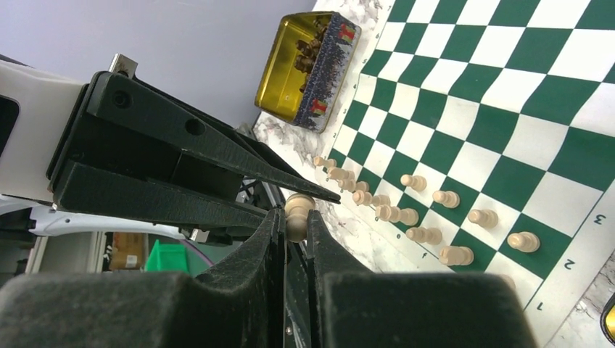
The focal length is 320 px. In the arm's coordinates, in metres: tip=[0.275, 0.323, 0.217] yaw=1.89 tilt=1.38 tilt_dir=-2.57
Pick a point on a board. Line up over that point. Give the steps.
Board: pixel (477, 112)
Going straight down, the gripper lands at: (489, 251)
Error right in the image ≈ 0.019 m (measured in the arm's xy plane; from this camera angle, the point appears left of the landing spot)
Error up in the image ≈ 0.125 m
Image right, in the arm's axes = (cos(yaw), sin(yaw)) = (cos(1.89), sin(1.89)) = (-0.314, 0.949)
Image up, in the arm's axes = (-sin(yaw), cos(yaw)) = (-0.949, -0.314)
Move = error right · image right + error up · image up = 0.019 · (-0.314, 0.949) + 0.125 · (-0.949, -0.314) = (-0.125, -0.021) m
New position = tip + move = (0.275, 0.323) + (-0.125, -0.021) = (0.150, 0.302) m
Distance to move = √((-0.125)² + (-0.021)²) = 0.127 m
Lined up already (within 0.02 m)? 0.127 ≥ 0.02, so no
